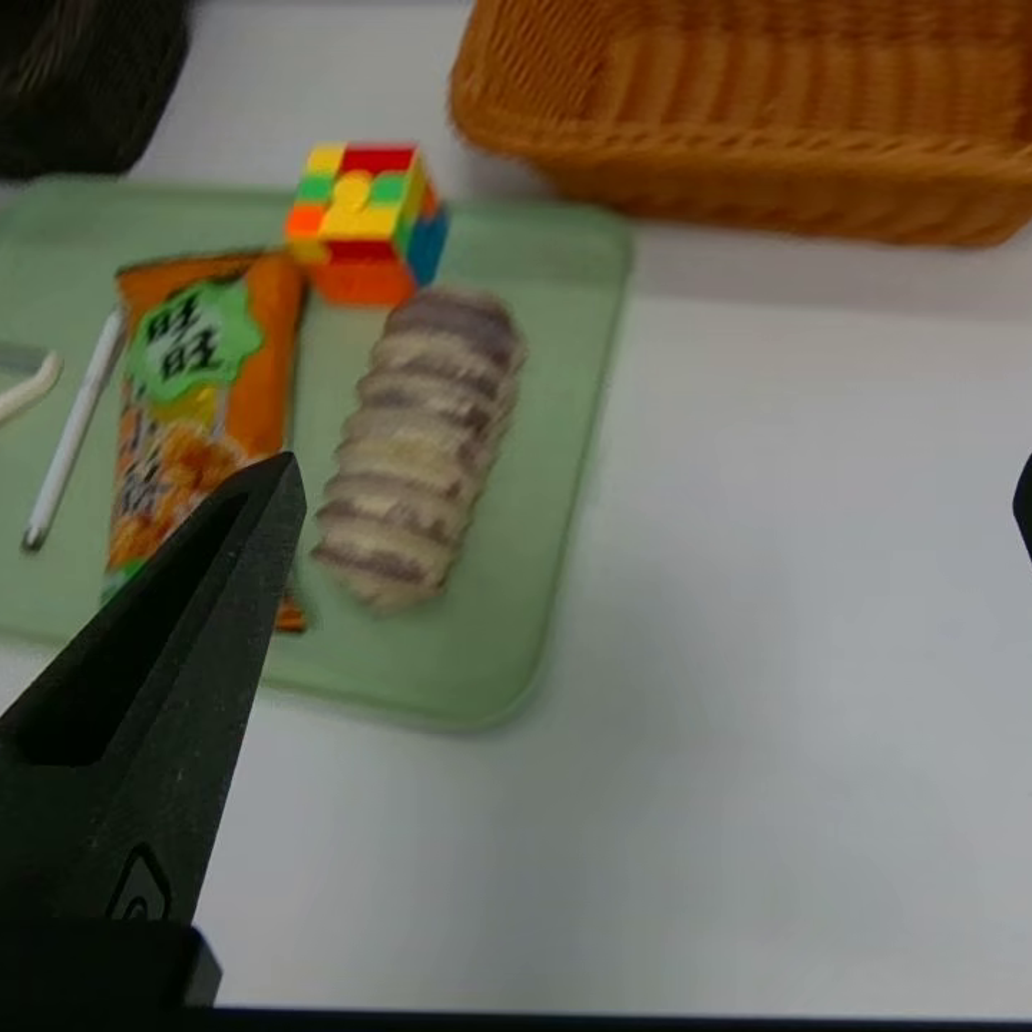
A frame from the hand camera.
If this photo were printed mirror-reversed across a two-page spread, which page would the orange basket located at (1018, 109) be on, right or left? Answer: Left.
Which thirds line could the orange basket located at (1018, 109) reach without crossing the centre of the frame: right or left? Answer: Right.
